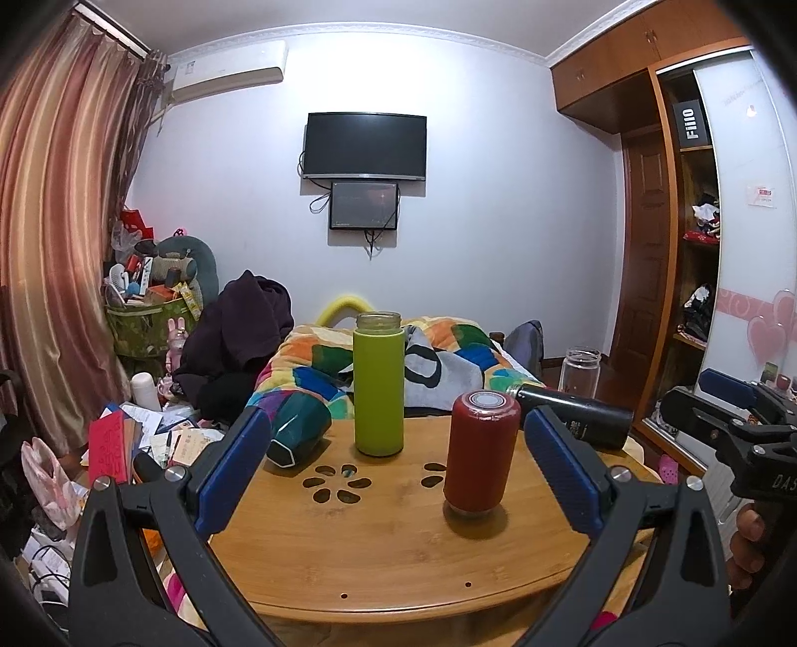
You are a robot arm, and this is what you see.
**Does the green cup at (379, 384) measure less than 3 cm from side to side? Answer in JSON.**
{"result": false}

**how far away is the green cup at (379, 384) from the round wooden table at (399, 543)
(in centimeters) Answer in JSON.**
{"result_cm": 18.1}

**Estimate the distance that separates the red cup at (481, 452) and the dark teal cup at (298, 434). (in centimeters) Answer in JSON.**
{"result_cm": 20.9}

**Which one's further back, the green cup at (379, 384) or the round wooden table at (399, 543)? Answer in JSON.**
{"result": "green cup"}

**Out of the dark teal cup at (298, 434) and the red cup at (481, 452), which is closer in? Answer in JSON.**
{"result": "red cup"}

